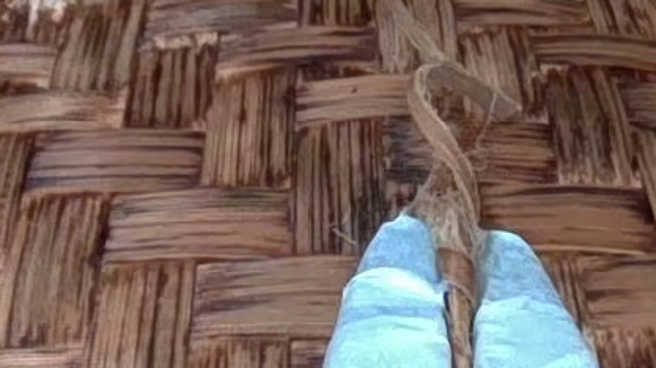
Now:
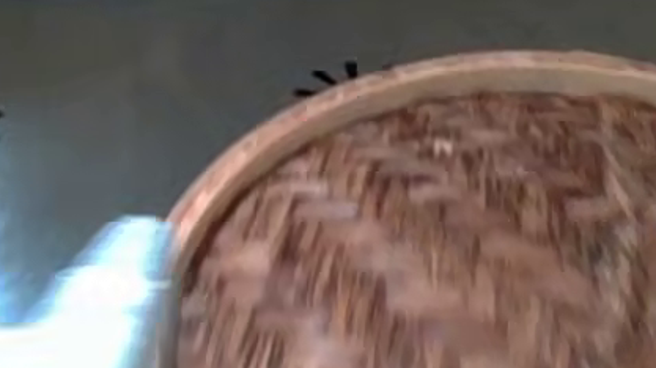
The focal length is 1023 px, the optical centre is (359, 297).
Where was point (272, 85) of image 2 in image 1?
out of view
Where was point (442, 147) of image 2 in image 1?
[47, 9]
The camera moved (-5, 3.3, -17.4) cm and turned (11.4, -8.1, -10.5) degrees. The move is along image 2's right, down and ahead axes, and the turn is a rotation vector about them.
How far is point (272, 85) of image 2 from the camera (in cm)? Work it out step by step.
In image 1: out of view, so can't triangulate
Estimated depth ≈ 63.4 cm
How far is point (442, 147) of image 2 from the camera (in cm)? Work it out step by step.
In image 1: (47, 9)
Lens distortion: small
Corrected for the turn = (47, 9) rotated by (-11.4, 8.1, 10.5) degrees = (243, 189)
Disparity in x = 243 − 442 = -199 px
Pixels from centre = 243 − 359 = -116 px
Depth = (focal length × move right − pixels from centre × move ahead) ÷ disparity = (1023 × (-5) − (-116) × (-17.4)) ÷ (-199) = (-5115 − 2018.4) ÷ (-199) = -7133.4 ÷ (-199) = 35.8 cm
